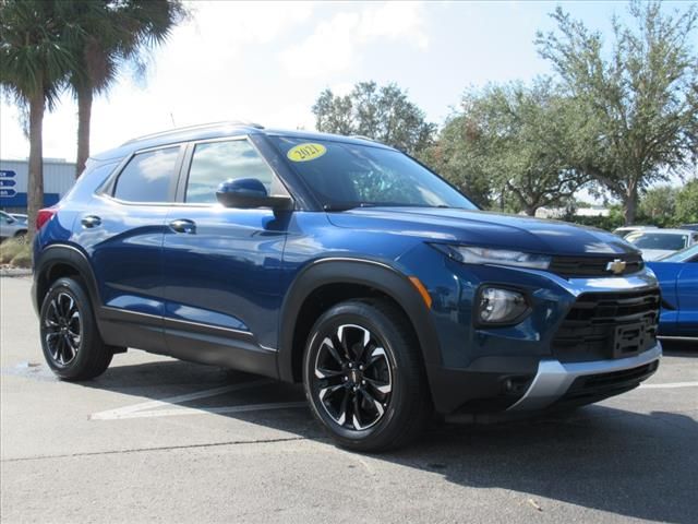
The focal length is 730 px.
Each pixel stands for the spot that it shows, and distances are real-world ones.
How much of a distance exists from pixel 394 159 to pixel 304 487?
264 centimetres

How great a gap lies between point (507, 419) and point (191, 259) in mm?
2227

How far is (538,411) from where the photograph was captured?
11.8 ft

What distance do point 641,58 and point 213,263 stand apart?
2311 cm

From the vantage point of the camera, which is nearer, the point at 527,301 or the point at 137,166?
the point at 527,301

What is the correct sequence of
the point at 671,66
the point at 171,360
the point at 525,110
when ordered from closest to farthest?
the point at 171,360 → the point at 671,66 → the point at 525,110

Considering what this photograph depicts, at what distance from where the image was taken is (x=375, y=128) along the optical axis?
78.4 meters

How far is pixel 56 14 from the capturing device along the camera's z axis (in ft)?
62.3

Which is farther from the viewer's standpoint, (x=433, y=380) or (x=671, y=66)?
(x=671, y=66)

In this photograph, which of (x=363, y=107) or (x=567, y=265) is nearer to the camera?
(x=567, y=265)

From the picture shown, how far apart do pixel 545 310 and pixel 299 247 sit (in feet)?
4.65

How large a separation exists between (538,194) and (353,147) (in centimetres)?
3670

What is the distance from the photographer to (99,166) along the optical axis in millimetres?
5973

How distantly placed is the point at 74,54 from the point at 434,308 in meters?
18.1

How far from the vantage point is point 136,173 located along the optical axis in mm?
5551

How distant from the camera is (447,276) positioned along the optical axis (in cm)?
353

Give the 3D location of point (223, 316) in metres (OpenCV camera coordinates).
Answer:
(-0.78, 0.33, 4.49)

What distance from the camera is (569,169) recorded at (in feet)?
116

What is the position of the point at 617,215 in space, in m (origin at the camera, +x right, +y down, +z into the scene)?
(15.01, -2.59, 40.62)

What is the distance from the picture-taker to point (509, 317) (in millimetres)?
3457

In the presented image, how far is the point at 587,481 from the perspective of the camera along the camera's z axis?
3557mm

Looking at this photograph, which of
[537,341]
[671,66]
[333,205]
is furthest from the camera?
[671,66]

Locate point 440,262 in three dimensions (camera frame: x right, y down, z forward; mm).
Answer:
(446, 3, 3566)
